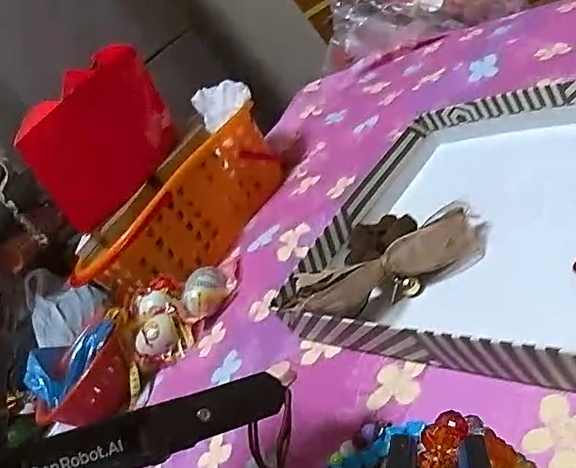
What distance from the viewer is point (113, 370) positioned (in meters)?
0.51

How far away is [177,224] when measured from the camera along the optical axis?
23.83 inches

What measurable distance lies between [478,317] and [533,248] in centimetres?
5.3

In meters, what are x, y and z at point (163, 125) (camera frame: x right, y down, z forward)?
(-0.172, -0.147, 0.670)

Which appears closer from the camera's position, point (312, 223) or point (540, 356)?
point (540, 356)

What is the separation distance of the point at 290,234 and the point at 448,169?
16.9 cm

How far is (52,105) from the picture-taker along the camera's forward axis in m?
0.55

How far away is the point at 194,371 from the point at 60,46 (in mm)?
1152

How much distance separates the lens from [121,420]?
151mm

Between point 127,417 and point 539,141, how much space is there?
33.4cm

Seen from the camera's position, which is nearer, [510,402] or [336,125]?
[510,402]

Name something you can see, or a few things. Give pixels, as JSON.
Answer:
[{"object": "orange bead bracelet", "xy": [435, 463]}]

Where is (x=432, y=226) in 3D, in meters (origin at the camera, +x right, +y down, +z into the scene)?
(0.088, -0.005, 0.307)

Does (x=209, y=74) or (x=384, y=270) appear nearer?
(x=384, y=270)

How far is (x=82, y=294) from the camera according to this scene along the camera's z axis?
125.5cm

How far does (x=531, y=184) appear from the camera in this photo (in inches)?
12.49

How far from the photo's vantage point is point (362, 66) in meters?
0.89

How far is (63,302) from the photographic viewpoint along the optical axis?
122.9 cm
